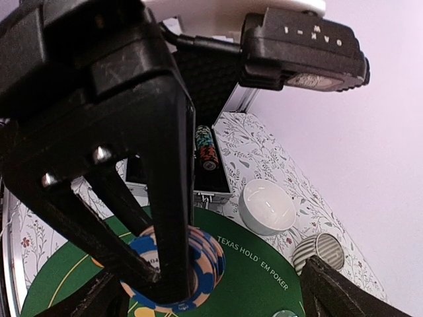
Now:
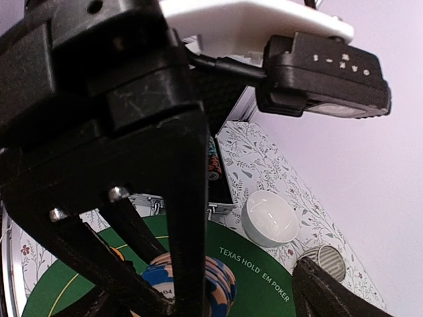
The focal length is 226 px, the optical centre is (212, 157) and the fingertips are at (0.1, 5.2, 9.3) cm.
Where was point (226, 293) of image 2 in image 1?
[212, 263]
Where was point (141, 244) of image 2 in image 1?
[131, 218]
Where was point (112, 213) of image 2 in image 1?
[104, 189]
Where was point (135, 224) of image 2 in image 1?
[126, 200]
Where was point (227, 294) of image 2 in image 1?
[213, 264]
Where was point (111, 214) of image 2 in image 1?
[103, 189]
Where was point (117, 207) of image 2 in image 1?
[108, 183]
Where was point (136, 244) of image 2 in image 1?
[127, 218]
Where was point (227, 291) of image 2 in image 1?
[213, 261]
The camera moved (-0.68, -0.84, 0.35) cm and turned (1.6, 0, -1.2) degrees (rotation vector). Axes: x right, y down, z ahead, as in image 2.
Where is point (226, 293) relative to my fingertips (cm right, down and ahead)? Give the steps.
Same point in image 1: (212, 263)
Lens distortion: too large to triangulate
Depth by eye: about 7.6 cm
Right of the camera: about 0.5 cm
Down from the camera: about 5.2 cm
Offset = (right, down, depth) - fingertips = (0.5, 5.2, 7.6) - (0.1, 5.2, 9.3) = (0.4, 0.0, -1.7) cm
Between the fingers? yes
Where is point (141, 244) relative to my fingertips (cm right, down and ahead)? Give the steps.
Same point in image 1: (131, 218)
Lens distortion: too large to triangulate
Depth by eye: about 9.6 cm
Right of the camera: about -3.3 cm
Down from the camera: about 4.0 cm
Offset = (right, down, depth) - fingertips = (-3.3, 4.0, 9.6) - (0.1, 5.2, 9.3) = (-3.4, -1.2, 0.3) cm
Between the fingers? maybe
